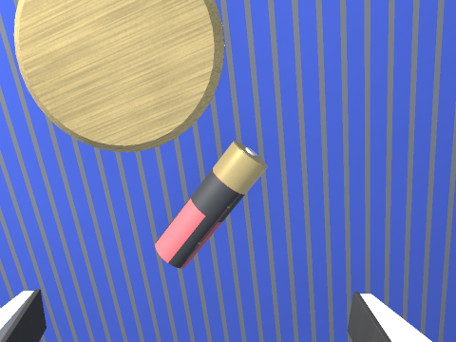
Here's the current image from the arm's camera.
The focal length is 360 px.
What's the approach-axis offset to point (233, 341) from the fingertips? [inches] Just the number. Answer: 3
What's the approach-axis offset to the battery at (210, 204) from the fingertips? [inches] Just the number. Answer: 2
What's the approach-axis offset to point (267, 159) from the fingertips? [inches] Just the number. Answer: 3
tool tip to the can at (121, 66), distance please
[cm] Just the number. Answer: 10
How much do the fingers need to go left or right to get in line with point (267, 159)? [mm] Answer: right 37
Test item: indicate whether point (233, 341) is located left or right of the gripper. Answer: right
